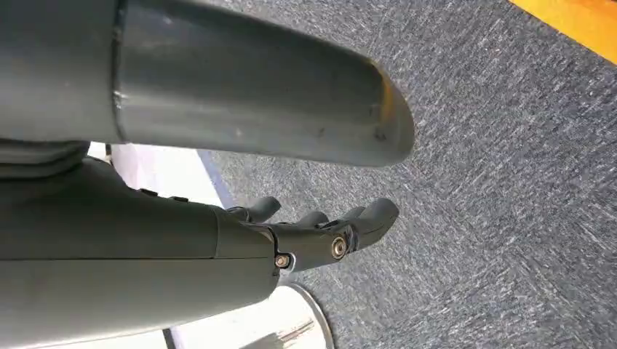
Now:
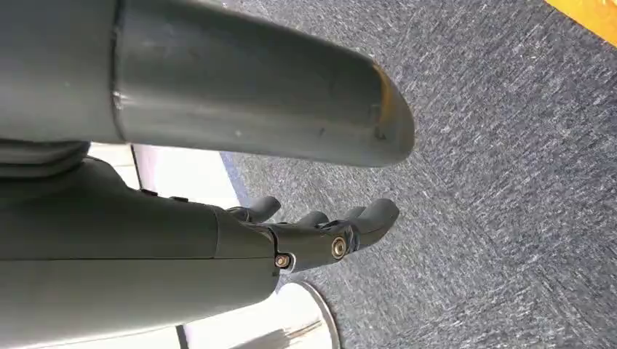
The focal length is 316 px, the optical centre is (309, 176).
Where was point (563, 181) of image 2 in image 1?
[532, 164]
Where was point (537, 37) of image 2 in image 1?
[499, 31]
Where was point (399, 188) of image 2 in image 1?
[381, 183]
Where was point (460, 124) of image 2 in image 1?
[435, 117]
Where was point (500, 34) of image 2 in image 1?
[466, 30]
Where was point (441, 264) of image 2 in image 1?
[426, 254]
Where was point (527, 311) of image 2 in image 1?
[509, 291]
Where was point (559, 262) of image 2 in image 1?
[534, 242]
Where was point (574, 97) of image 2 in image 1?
[536, 85]
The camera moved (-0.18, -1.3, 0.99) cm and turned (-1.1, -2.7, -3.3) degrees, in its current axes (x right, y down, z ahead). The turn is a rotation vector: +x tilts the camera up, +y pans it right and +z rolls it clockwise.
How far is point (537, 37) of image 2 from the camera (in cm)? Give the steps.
Same point in image 1: (499, 31)
Lens distortion: small
Without the rotation = (499, 31) rotated by (1.1, 2.7, 3.3) degrees = (530, 31)
Disparity in x = 530 - 537 = -7 px, too small to triangulate
Depth by eye ≈ 43.8 cm
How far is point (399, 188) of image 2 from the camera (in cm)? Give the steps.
Same point in image 1: (381, 183)
Lens distortion: small
Without the rotation = (381, 183) rotated by (1.1, 2.7, 3.3) degrees = (396, 182)
Disparity in y = 182 - 188 = -6 px, too small to triangulate
Depth by eye ≈ 66.2 cm
